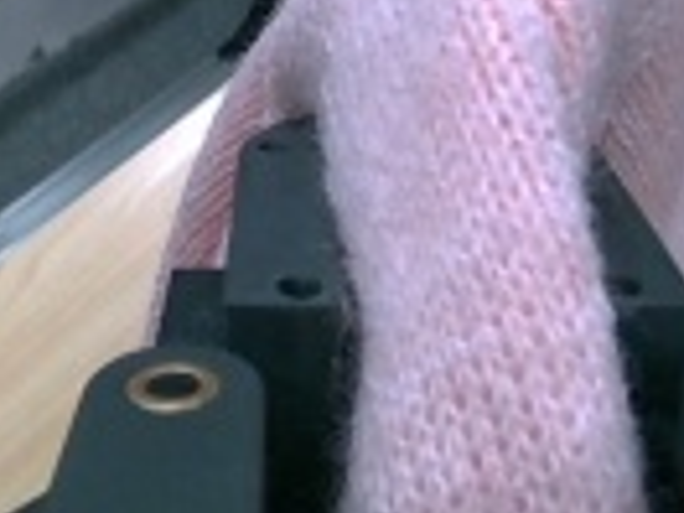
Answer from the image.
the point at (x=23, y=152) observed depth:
59.2 in.
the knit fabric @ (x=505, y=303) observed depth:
3.2 in.
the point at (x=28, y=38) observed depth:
65.9 in.
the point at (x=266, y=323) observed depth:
3.3 in.
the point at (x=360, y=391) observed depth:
3.3 in.
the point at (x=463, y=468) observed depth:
3.0 in.
